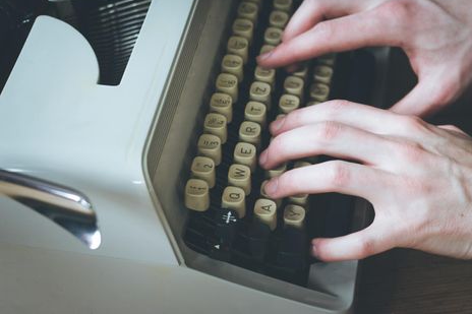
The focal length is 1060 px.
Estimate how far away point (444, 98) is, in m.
0.764
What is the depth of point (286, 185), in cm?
72.2
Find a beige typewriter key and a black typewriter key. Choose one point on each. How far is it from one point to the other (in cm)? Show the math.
Beige typewriter key: at (196, 195), depth ≈ 70.5 cm
Black typewriter key: at (293, 248), depth ≈ 72.0 cm
Gap across the image ≈ 7.4 cm
Depth gap = 72.0 - 70.5 = 1.5 cm
Straight-line distance = √(gap across the image² + depth gap²) = √(7.4² + 1.5²) = 7.6 cm
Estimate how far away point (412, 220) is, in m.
0.686
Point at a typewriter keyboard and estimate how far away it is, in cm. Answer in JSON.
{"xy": [247, 134], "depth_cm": 75.8}
